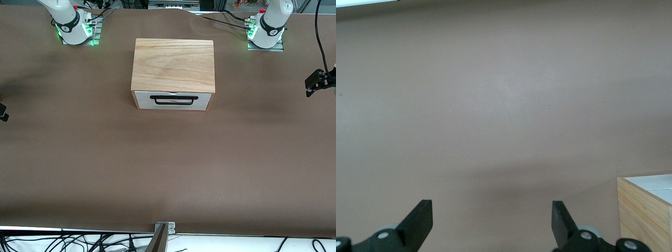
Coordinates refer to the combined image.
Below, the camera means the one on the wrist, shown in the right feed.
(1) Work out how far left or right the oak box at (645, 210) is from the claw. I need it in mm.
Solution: 313 mm right.
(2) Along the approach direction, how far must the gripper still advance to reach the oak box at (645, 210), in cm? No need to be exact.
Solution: 26 cm.
